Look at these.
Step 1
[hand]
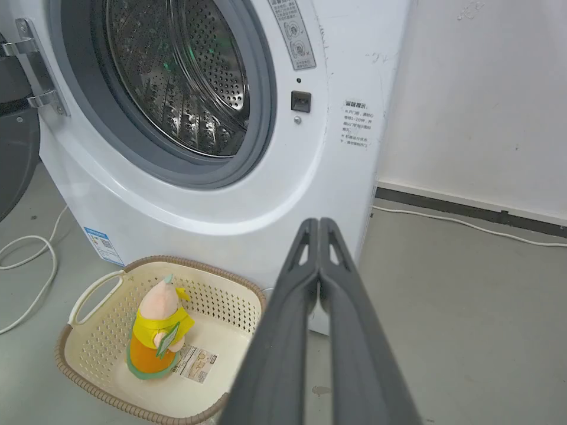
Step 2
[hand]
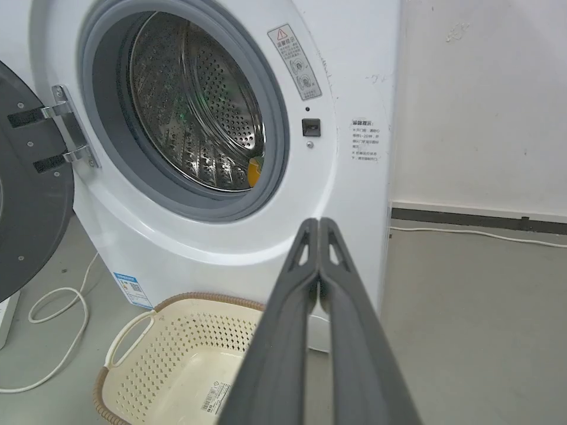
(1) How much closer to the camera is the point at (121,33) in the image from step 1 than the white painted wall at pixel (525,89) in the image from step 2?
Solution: 155 mm
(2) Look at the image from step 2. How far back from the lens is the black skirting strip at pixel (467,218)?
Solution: 850 mm
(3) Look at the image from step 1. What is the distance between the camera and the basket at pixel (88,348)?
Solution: 511 mm
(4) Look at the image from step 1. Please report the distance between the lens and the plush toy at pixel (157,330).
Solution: 489 mm
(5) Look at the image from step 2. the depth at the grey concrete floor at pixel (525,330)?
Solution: 569 mm
